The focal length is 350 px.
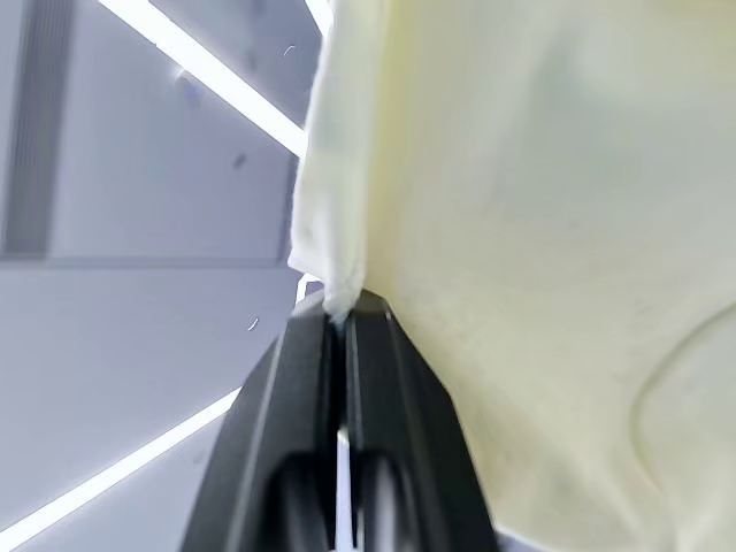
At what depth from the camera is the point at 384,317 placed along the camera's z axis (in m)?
0.071

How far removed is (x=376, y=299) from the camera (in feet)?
0.246

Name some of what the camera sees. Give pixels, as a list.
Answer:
- T-shirt [542, 231]

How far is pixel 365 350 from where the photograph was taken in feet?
0.217
